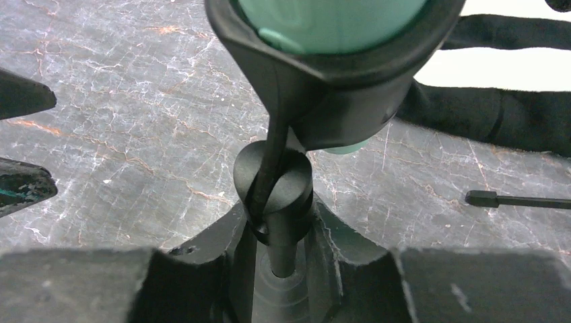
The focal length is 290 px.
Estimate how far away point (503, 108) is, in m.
0.25
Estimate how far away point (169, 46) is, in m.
0.34
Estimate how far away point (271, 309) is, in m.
0.21
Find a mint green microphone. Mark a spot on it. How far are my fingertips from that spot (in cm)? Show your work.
Where the fingertips would meet: at (281, 195), depth ≈ 15.0 cm
Mint green microphone: at (339, 27), depth ≈ 5.2 cm
Ahead = object depth − fingertip depth = 5.2 − 15.0 = -9.8 cm
Right of the fingertips ≈ 1.2 cm
Down from the fingertips ≈ -4.1 cm
Total distance = √(ahead² + right² + down²) = √((-9.8)² + 1.2² + (-4.1)²) = 10.7 cm
